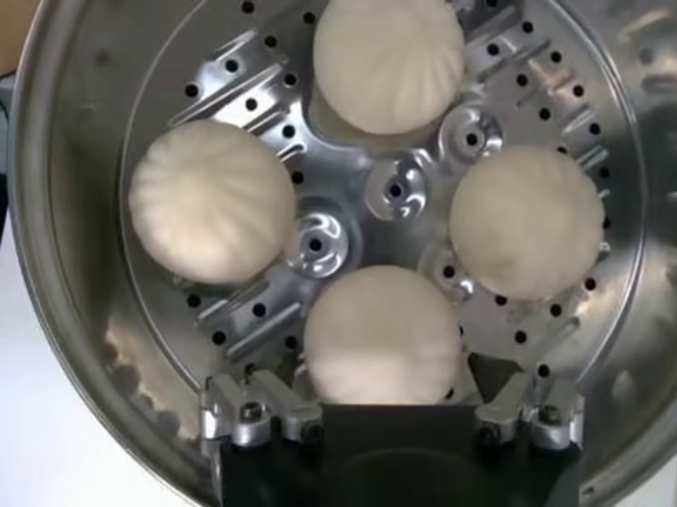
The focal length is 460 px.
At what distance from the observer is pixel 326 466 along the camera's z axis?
0.441 feet

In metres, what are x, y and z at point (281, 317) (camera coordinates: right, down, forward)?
(-0.029, 0.033, 0.237)

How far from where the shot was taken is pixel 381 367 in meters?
0.228

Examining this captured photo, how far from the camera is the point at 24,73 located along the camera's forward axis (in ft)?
0.546

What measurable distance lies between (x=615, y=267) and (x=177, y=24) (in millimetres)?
262

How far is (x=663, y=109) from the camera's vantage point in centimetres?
21.1

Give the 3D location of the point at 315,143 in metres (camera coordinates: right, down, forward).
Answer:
(-0.012, -0.057, 0.240)

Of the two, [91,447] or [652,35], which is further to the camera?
[91,447]

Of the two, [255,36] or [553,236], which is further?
[255,36]

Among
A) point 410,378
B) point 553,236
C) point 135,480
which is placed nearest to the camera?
point 553,236

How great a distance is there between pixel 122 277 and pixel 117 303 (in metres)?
0.015

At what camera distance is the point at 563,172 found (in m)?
0.203

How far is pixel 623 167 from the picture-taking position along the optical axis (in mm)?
240

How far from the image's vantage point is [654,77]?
0.211 m

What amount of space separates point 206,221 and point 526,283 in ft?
0.488

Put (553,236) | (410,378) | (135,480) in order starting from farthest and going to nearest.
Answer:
(135,480) → (410,378) → (553,236)

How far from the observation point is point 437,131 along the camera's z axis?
24.4 cm

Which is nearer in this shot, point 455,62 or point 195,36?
point 455,62

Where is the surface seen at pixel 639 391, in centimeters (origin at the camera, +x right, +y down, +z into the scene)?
(12.7, 5.9, 18.5)

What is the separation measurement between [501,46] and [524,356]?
16.9cm

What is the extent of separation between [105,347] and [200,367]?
5.7 cm

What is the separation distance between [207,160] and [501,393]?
5.91 inches

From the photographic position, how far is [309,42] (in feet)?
0.788
